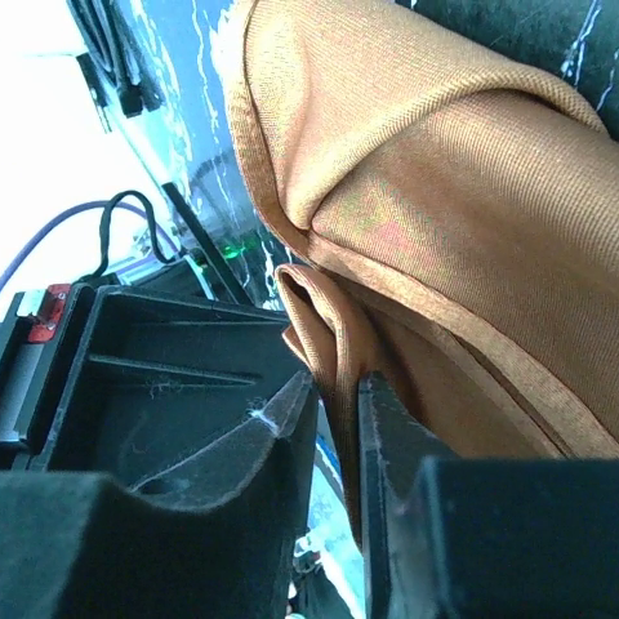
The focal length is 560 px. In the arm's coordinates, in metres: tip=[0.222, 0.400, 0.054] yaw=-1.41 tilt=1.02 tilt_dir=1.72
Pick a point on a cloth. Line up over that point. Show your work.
Cloth: at (584, 321)
Where the gripper would land: (384, 355)
Error right in the picture ≈ 0.044 m
Error up in the picture ≈ 0.055 m
Picture right, in the arm's axes = (cos(yaw), sin(yaw)) = (cos(-1.41), sin(-1.41)) = (0.160, -0.987)
Picture up, in the arm's axes = (-sin(yaw), cos(yaw)) = (0.987, 0.160)
Move = error right * picture right + error up * picture up = 0.044 * (0.160, -0.987) + 0.055 * (0.987, 0.160) = (0.061, -0.035) m
Target = tip + move = (0.222, 0.400) + (0.061, -0.035) = (0.283, 0.365) m
Distance to move = sqrt(0.061^2 + (-0.035)^2) = 0.070 m
Already lined up (within 0.02 m)? 0.070 >= 0.02, so no
